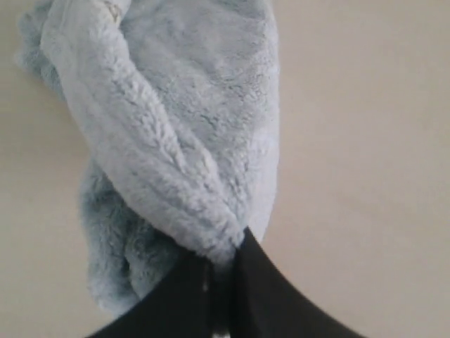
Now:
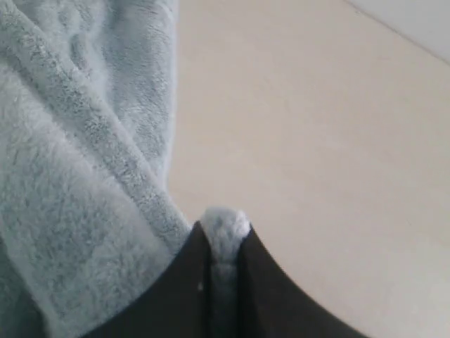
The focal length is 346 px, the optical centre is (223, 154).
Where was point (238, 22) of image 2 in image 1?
out of view
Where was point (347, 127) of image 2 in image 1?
out of view
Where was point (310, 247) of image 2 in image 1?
out of view
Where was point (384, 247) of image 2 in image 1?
out of view
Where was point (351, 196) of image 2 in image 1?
out of view
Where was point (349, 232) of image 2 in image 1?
out of view
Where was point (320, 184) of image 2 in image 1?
out of view
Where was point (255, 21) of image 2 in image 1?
out of view
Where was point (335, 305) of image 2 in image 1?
out of view
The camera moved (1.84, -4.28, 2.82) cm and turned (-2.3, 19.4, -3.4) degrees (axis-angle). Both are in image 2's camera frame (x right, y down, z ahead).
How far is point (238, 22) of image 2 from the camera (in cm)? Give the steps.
Match in image 1: out of view, so can't triangulate
Depth by eye ≈ 28.2 cm
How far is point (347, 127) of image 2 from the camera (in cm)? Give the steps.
Match in image 1: out of view, so can't triangulate
Depth by eye ≈ 29.4 cm
